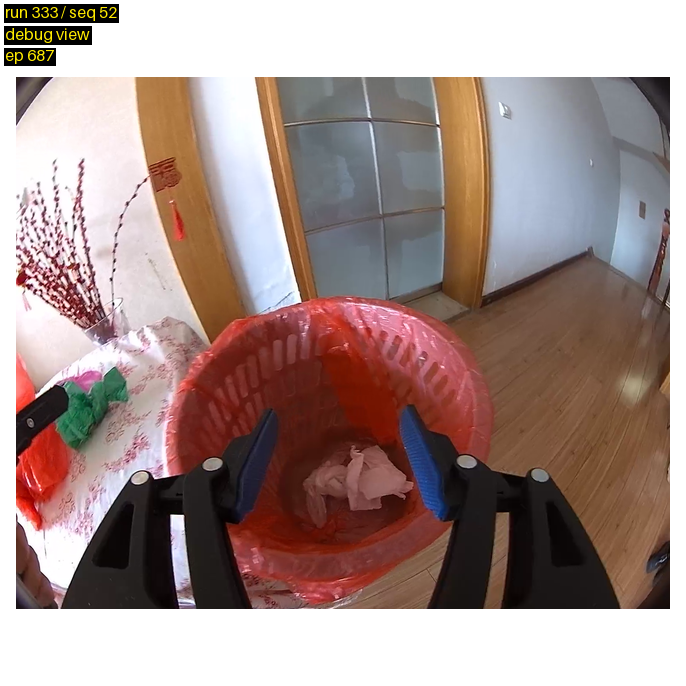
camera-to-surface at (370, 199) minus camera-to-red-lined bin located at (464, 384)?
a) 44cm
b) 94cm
b) 94cm
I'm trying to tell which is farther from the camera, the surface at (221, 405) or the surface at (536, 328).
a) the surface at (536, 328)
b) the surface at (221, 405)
a) the surface at (536, 328)
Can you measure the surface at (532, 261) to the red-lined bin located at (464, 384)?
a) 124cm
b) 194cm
b) 194cm
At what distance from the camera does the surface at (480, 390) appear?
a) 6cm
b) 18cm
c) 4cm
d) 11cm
b) 18cm
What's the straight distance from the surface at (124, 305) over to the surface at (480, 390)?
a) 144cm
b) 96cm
b) 96cm
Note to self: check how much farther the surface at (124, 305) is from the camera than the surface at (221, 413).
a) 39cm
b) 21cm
a) 39cm
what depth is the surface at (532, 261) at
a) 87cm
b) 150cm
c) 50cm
b) 150cm
